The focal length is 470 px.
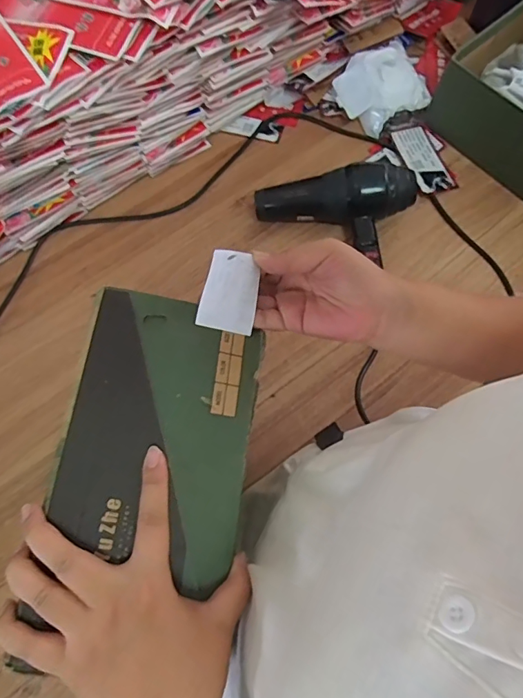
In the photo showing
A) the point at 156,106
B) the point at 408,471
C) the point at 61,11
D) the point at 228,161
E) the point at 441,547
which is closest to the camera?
the point at 441,547

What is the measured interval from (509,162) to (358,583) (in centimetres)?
74.4

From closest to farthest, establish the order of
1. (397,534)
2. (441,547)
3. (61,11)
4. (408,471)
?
(441,547)
(397,534)
(408,471)
(61,11)

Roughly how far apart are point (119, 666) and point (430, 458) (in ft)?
0.646

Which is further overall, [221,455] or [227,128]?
[227,128]

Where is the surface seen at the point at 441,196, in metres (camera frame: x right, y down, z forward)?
(0.294, -0.249, 0.768)

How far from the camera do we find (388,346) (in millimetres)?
362

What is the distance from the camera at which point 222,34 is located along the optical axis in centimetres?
67.5

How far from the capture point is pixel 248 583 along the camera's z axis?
12.06 inches

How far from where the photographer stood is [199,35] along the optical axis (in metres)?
0.652

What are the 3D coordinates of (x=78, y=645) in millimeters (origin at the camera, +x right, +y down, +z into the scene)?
(-103, 166, 260)

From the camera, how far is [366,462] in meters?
0.290

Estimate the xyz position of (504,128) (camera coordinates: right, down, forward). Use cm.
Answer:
(36.0, -32.8, 70.1)

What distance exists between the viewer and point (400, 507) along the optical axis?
0.727ft

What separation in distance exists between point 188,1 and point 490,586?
0.723 metres

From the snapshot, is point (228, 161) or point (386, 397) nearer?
point (386, 397)

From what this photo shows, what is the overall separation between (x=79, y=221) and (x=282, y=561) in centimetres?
66.6

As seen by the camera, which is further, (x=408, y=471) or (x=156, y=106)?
(x=156, y=106)

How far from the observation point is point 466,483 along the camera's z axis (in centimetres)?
20.7

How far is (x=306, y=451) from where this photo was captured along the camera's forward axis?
47.5 cm

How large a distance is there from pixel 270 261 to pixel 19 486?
509mm

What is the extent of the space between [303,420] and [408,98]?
0.550 m

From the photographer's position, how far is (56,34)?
23.75 inches
